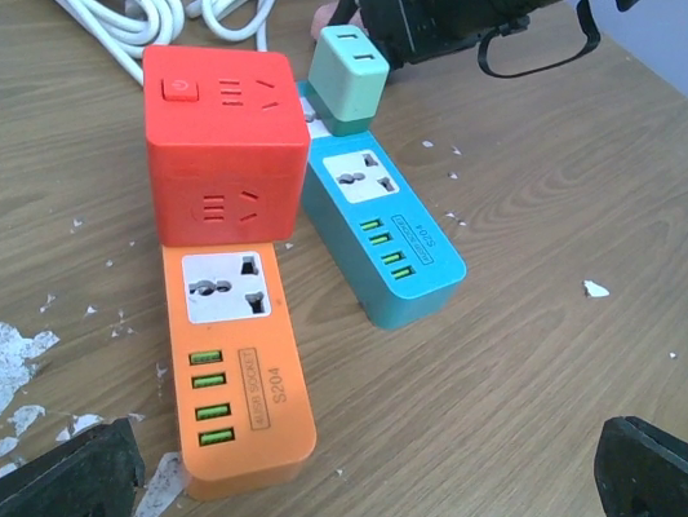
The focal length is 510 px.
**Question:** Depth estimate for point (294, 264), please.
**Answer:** 0.27 metres or so.

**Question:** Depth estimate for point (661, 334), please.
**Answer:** 0.31 metres or so.

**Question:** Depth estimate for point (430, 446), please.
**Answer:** 0.23 metres or so.

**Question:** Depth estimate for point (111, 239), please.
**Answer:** 0.25 metres or so.

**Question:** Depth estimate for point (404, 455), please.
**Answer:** 0.23 metres or so.

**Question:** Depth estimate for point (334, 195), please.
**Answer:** 0.27 metres or so.

